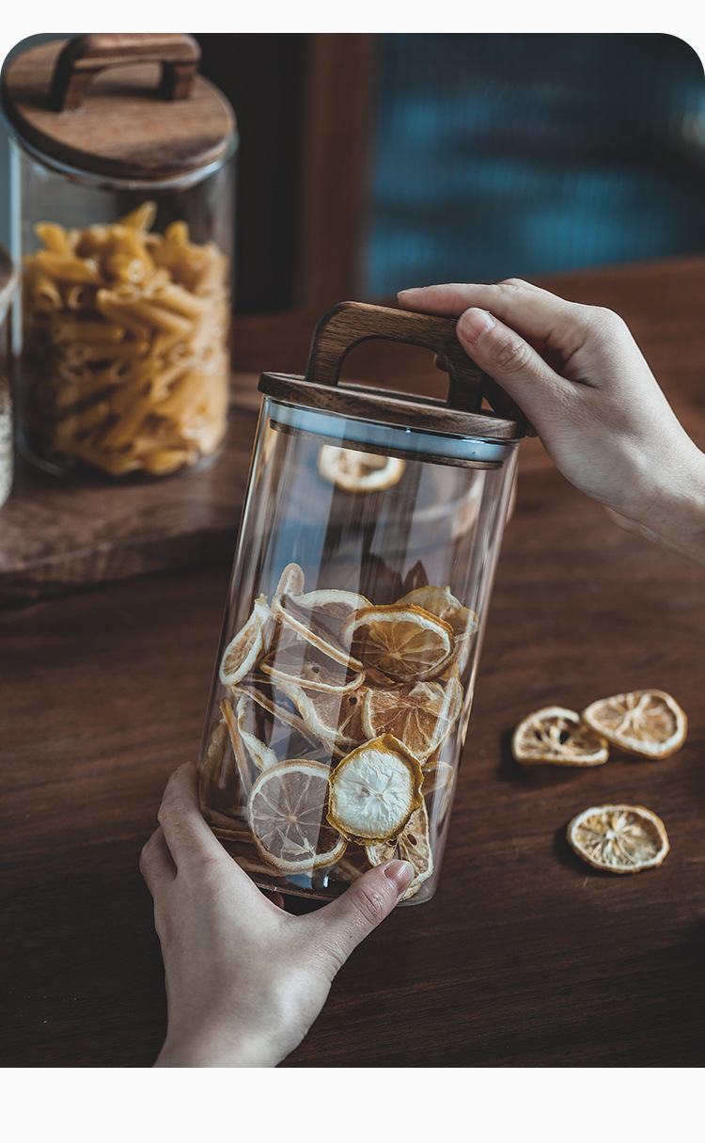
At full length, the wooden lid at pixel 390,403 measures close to 0.103 m.
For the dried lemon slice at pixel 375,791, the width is 0.043 m.
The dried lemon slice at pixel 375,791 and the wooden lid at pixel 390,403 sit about 0.151 m from each other.
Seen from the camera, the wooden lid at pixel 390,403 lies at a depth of 0.586 m.
